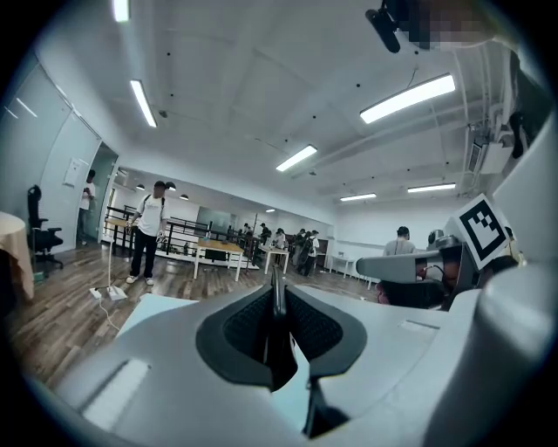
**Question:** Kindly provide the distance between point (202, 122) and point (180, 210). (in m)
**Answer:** 5.348

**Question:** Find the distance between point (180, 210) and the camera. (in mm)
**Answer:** 6137

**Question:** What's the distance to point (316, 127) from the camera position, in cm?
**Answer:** 233.9

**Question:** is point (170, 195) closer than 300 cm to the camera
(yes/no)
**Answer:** No.

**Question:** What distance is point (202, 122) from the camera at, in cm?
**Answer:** 251.8

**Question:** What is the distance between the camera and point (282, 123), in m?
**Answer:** 2.419

